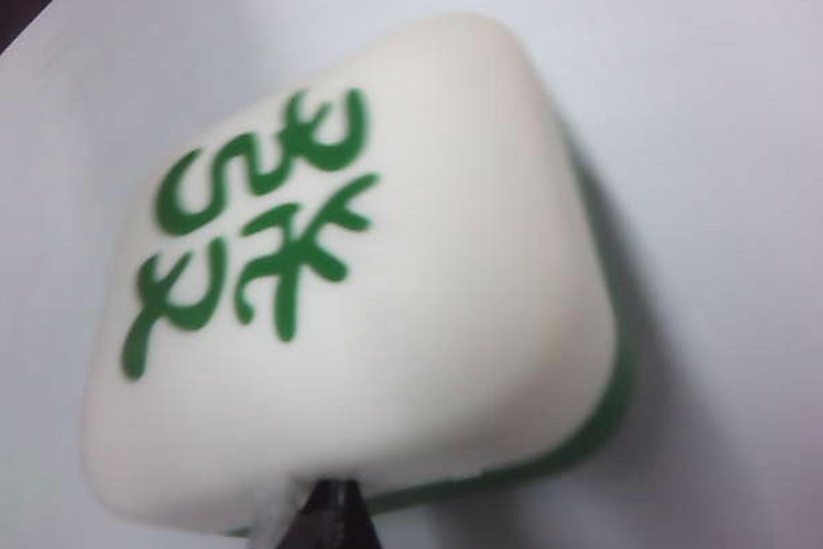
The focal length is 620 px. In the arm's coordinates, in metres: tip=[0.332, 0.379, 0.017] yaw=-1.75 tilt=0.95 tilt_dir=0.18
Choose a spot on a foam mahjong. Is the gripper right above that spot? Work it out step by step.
Foam mahjong: at (361, 281)
Where the gripper would land: (371, 489)
Gap right in the image ≈ 0.004 m
Gap up in the image ≈ 0.032 m
Image right, in the arm's axes = (cos(yaw), sin(yaw)) = (cos(-1.75), sin(-1.75)) = (-0.178, -0.984)
Image up, in the arm's axes = (-sin(yaw), cos(yaw)) = (0.984, -0.178)
Move = gap right * image right + gap up * image up = 0.004 * (-0.178, -0.984) + 0.032 * (0.984, -0.178) = (0.031, -0.010) m
New position = tip + move = (0.332, 0.379) + (0.031, -0.010) = (0.363, 0.369) m
Length of the move = sqrt(0.031^2 + (-0.010)^2) = 0.033 m
Lined up (within 0.02 m)? 0.033 >= 0.02, so no
